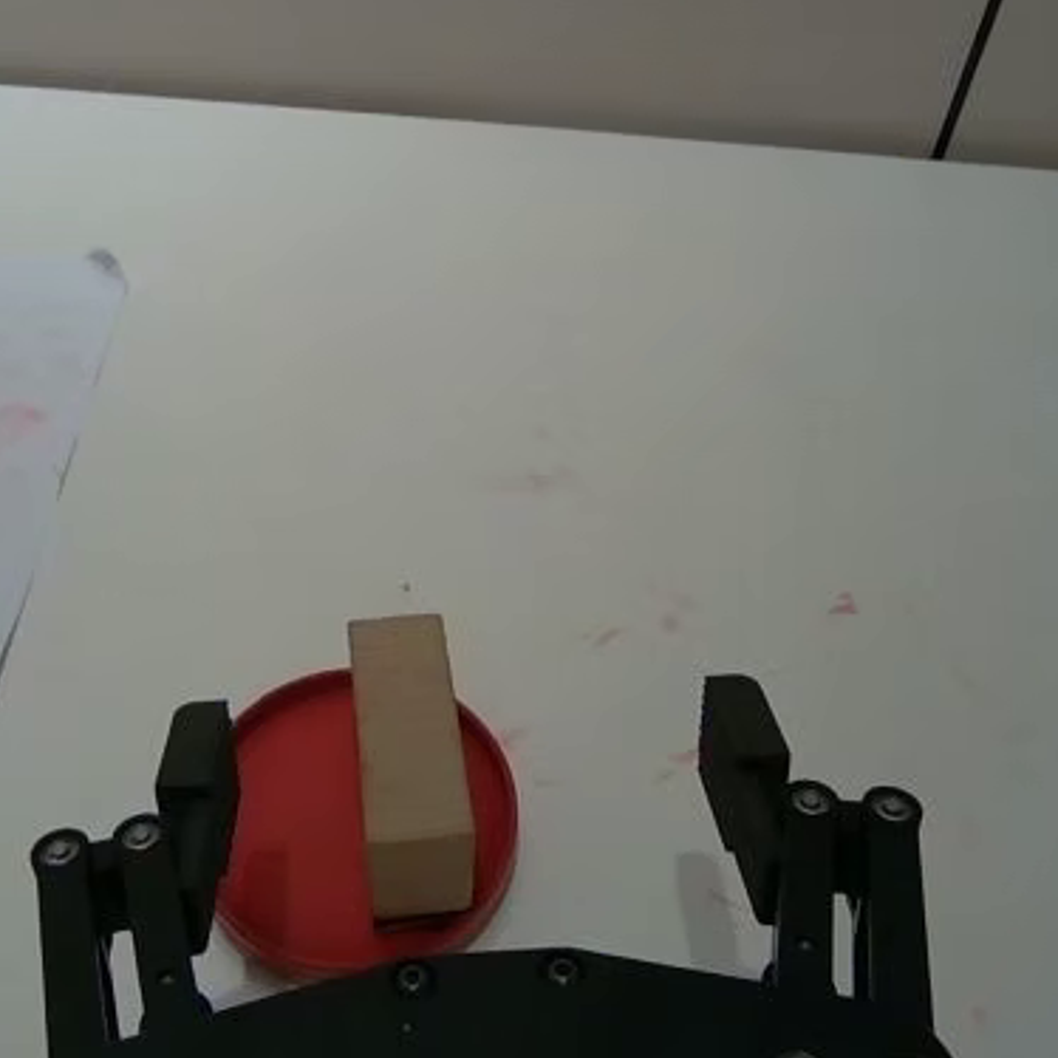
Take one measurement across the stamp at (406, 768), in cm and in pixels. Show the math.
Actual size ≈ 1.7 cm
Edges: (364, 772), (463, 763)
Size in the image = √((463 − 364)² + (772 − 763)²) = 99 px
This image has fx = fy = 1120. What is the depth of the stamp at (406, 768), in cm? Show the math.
Distance = focal length × actual size ÷ size in the image = 1120 × 1.7 ÷ 99 = 19.2 cm
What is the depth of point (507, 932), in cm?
21.9
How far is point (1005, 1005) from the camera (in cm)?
21.4
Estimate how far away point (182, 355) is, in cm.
33.0
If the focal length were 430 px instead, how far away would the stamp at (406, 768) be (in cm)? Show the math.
Distance = focal length × actual size ÷ size in the image = 430 × 1.7 ÷ 99 = 7.4 cm
